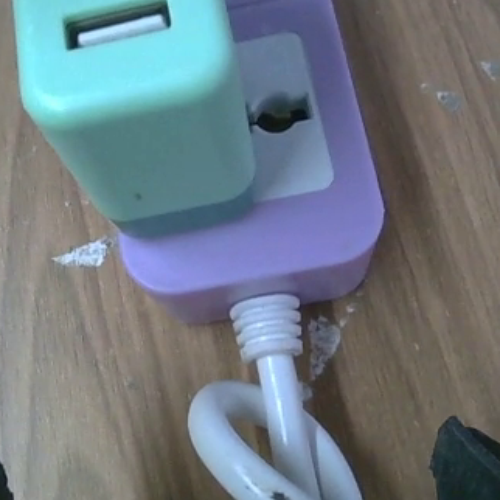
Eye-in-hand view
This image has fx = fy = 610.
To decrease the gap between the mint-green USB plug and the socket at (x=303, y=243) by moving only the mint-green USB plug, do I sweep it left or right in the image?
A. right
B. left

A.

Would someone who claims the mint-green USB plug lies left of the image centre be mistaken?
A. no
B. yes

A.

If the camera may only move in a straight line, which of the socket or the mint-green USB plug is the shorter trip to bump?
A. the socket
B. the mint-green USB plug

B.

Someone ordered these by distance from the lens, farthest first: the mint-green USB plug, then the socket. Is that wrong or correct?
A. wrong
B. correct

A.

